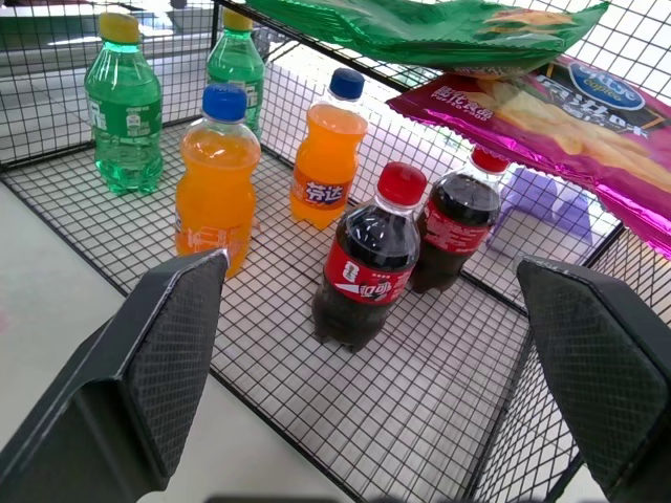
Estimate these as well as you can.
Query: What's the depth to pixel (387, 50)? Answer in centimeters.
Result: It's about 18.6 cm away.
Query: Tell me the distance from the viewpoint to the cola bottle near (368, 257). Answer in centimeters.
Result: It's roughly 27.4 cm from the lens.
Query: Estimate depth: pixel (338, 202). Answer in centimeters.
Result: It's roughly 42.4 cm from the lens.
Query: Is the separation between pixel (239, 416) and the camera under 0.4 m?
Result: yes
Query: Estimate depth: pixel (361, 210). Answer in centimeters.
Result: About 28.2 cm.
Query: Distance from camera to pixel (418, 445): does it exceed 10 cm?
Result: yes
